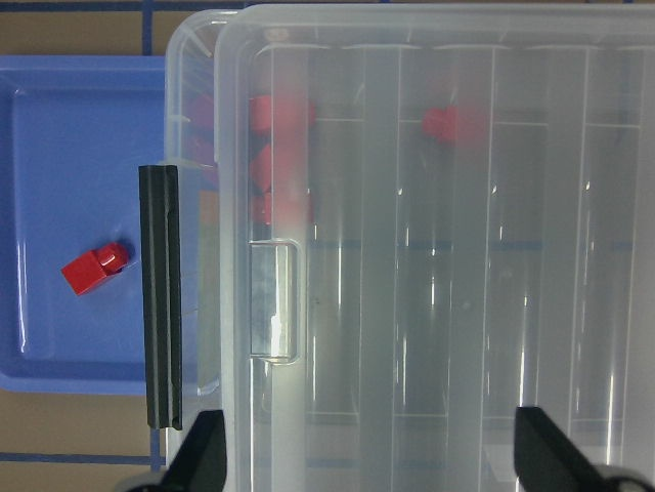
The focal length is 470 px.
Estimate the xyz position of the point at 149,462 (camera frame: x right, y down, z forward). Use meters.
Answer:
(-0.193, 0.230, 0.507)

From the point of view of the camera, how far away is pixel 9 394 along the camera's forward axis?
19.83 inches

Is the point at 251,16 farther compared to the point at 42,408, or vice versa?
the point at 42,408

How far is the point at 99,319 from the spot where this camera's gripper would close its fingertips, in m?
0.421

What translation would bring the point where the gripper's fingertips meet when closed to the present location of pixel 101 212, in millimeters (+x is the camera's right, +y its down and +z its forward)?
(-247, -94, 328)

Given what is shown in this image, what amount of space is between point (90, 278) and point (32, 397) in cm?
16.0

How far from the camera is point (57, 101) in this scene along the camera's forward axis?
478mm

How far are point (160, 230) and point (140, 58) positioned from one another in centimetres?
23.1

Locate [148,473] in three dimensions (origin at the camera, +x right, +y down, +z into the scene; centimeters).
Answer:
(-19.4, 24.0, 50.6)

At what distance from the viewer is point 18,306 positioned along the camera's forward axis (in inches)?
19.49

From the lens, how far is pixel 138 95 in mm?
477

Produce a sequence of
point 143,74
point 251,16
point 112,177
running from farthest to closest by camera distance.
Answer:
point 112,177 > point 143,74 > point 251,16

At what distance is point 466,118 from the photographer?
29.6cm

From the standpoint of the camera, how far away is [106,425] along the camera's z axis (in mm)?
505

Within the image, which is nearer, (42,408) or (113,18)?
(113,18)

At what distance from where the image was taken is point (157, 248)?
0.308 meters

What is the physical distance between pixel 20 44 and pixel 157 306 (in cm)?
35.5

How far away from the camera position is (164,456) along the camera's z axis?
505mm

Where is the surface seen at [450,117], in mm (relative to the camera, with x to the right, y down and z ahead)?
(76, -82, 298)

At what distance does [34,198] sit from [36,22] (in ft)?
0.579

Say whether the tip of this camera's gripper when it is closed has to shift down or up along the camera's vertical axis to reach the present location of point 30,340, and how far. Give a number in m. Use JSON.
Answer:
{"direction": "down", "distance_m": 0.040}

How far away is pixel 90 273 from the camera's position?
461 mm

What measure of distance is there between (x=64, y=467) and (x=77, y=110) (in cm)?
37.9

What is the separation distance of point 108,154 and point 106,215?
63 mm

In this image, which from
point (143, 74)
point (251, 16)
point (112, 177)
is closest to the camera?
point (251, 16)

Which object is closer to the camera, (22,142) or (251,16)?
(251,16)
